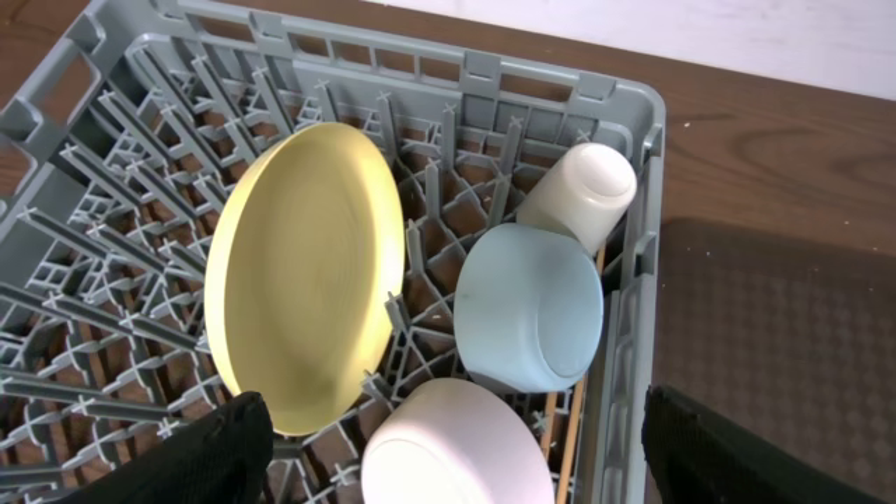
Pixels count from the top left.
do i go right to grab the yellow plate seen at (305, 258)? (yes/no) No.
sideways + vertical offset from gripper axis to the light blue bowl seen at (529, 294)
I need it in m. 0.046 to the right; 0.065 down
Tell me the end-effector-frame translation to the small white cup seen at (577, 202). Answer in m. 0.089 to the right; 0.037 down; 0.233 forward
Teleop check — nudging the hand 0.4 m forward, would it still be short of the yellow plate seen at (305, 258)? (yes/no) No.
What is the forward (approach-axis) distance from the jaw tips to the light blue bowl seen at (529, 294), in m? 0.154
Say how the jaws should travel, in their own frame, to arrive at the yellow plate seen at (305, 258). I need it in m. 0.090 to the left; 0.055 down; 0.182 forward
